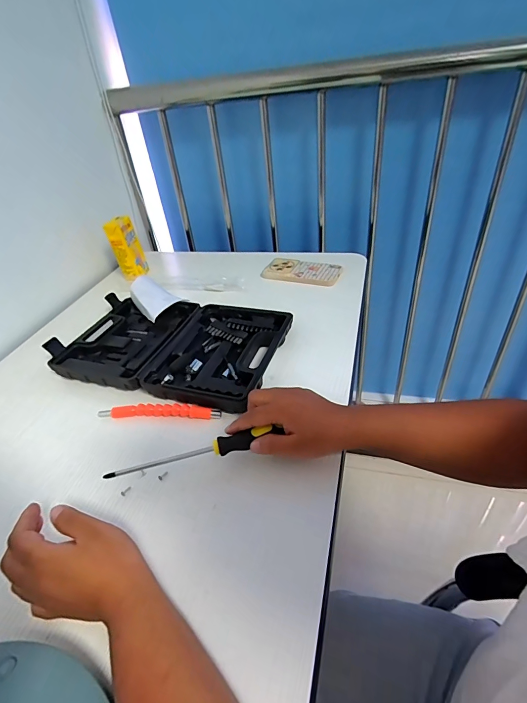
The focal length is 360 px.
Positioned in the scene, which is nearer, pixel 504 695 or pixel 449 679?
pixel 504 695

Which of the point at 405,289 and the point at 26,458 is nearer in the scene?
the point at 26,458

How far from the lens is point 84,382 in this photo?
1.840ft

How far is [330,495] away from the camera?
37.9 centimetres

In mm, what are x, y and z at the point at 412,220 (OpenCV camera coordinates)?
(421, -371, 1024)

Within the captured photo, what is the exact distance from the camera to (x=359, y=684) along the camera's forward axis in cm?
40.0

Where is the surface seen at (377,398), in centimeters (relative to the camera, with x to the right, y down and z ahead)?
(41.4, 16.9, 131.1)

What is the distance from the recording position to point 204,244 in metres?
1.051

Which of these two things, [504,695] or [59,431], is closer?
[504,695]

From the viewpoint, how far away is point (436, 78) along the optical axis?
0.703m

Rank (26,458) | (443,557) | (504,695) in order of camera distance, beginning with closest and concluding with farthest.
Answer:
(504,695) < (26,458) < (443,557)

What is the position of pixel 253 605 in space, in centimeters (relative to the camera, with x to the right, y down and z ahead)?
(-0.9, 22.1, 31.5)

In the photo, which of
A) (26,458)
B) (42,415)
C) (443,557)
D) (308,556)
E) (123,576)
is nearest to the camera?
(123,576)

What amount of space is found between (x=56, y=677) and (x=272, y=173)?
96.2 cm

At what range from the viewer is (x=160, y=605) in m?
0.275

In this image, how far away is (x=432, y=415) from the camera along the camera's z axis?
38.3cm

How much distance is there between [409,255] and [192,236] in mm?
654

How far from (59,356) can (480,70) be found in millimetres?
904

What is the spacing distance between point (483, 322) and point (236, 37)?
1.050 metres

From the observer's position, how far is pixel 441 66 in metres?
0.682

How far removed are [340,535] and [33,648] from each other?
1.037 m

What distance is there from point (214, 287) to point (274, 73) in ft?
1.563

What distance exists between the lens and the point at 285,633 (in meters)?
0.298
